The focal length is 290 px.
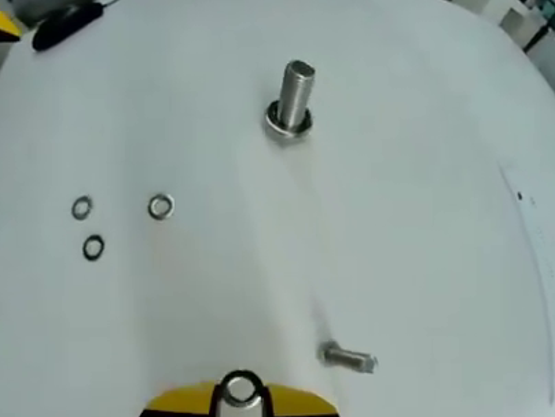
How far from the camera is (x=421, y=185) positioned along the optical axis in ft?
0.758

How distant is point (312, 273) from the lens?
18.7 cm

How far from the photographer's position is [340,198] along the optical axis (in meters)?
0.212

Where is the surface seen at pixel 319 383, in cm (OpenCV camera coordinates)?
(3.0, 10.7, 15.9)

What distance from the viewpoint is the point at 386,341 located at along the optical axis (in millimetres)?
175

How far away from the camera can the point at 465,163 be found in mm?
255

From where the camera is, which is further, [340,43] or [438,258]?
[340,43]

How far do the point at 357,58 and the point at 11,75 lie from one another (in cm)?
43.9

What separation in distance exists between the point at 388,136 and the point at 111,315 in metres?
0.262

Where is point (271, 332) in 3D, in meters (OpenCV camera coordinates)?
(-0.002, 0.076, 0.168)

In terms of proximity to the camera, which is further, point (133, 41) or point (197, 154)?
point (133, 41)

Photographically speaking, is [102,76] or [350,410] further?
[102,76]

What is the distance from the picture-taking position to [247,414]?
5.70 inches

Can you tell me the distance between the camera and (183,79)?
0.799ft

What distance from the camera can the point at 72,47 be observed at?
26.2 cm

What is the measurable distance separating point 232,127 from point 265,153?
35 millimetres

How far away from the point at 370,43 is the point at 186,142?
26.5cm

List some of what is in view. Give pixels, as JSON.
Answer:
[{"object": "washer", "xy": [242, 375]}]
